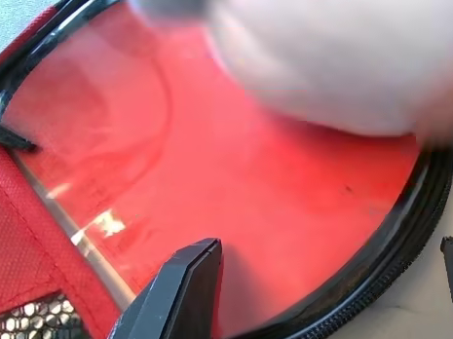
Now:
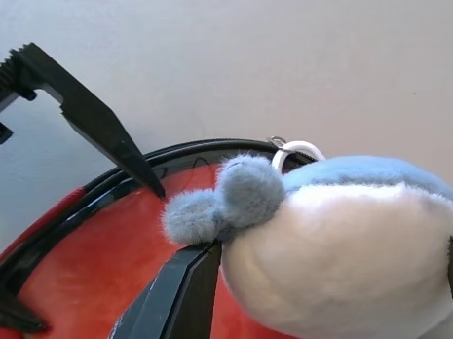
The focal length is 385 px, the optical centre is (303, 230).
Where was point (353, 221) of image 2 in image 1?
out of view
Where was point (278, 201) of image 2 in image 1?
out of view
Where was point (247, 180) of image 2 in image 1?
out of view
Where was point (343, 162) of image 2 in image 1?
out of view
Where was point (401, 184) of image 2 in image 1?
out of view
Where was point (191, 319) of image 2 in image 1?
on the gripper
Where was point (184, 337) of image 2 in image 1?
on the gripper
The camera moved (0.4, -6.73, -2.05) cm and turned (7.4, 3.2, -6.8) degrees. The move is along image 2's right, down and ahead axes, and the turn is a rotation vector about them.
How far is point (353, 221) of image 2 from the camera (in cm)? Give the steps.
Same point in image 1: out of view, so can't triangulate
Estimated depth ≈ 10.9 cm
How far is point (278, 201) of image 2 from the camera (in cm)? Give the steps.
Same point in image 1: out of view, so can't triangulate
Estimated depth ≈ 11.3 cm
